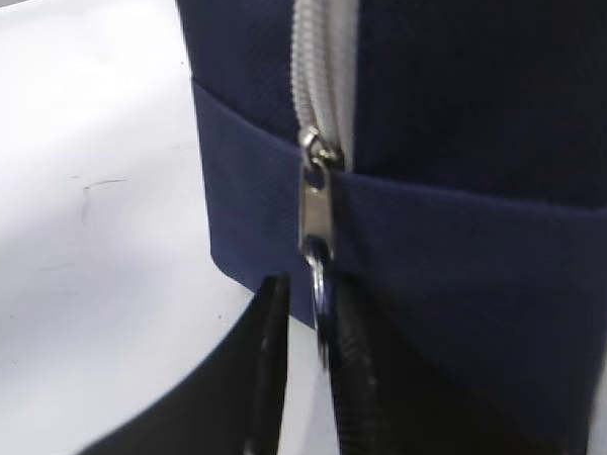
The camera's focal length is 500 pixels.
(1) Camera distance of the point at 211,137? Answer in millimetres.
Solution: 131
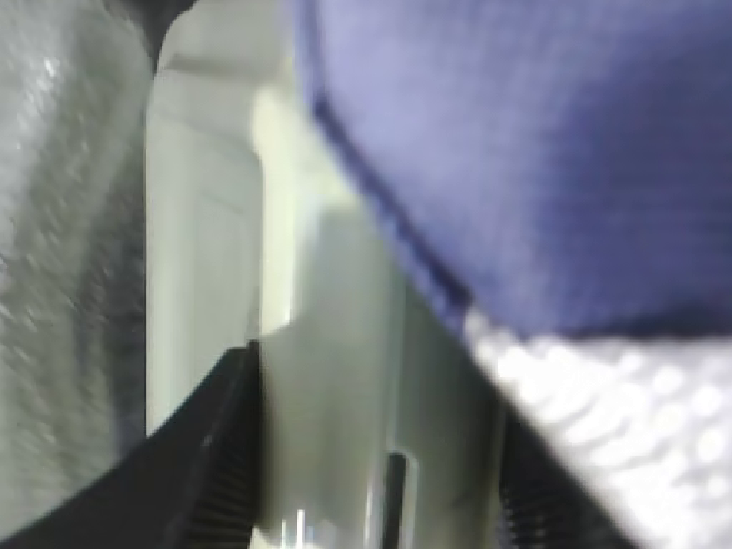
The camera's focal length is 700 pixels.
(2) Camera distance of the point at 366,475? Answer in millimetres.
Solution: 97
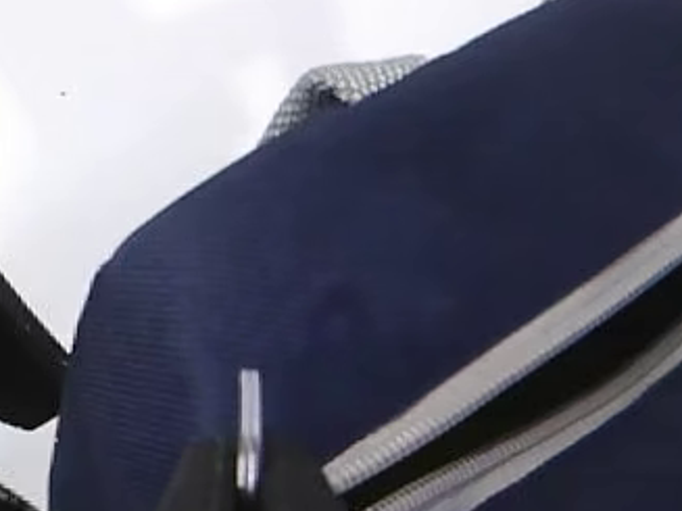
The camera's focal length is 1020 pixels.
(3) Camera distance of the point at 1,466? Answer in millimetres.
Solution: 381
